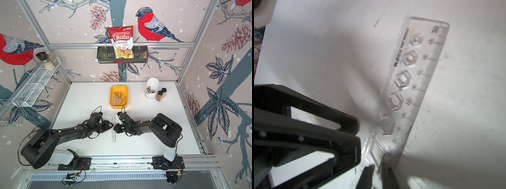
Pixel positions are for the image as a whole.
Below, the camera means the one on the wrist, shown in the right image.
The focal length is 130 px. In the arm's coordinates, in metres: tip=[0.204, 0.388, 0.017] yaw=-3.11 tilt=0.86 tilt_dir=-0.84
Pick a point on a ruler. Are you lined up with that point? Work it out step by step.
Ruler: pixel (412, 80)
Where the gripper would land if lowered vertically: (381, 170)
Offset right in the image ≈ 0.028 m
Offset up in the image ≈ 0.062 m
Image right, in the arm's axes = (cos(yaw), sin(yaw)) = (cos(-3.11), sin(-3.11)) = (-1.000, -0.032)
Image up, in the arm's axes = (-sin(yaw), cos(yaw)) = (0.032, -1.000)
Move = offset right · image right + offset up · image up = 0.028 · (-1.000, -0.032) + 0.062 · (0.032, -1.000) = (-0.026, -0.063) m
Goal = tip + move = (0.204, 0.388) + (-0.026, -0.063) = (0.178, 0.325) m
Distance to move = √((-0.026)² + (-0.063)²) = 0.068 m
Lined up (within 0.02 m)? 0.068 ≥ 0.02, so no
